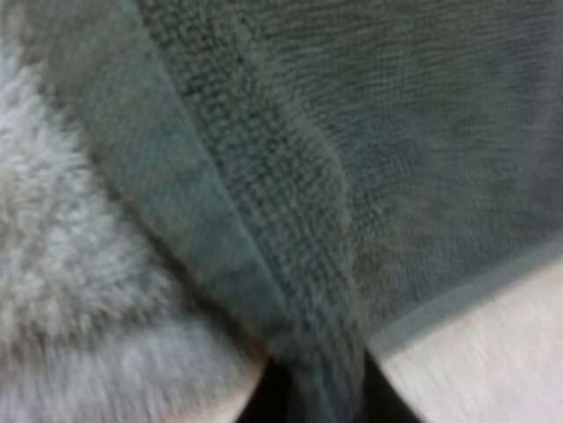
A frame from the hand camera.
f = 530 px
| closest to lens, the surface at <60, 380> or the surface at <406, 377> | surface at <60, 380> |
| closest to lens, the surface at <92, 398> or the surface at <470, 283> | surface at <92, 398> |
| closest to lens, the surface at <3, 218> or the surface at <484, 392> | surface at <3, 218> |
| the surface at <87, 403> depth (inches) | 4 |
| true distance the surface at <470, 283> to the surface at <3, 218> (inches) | 4 |
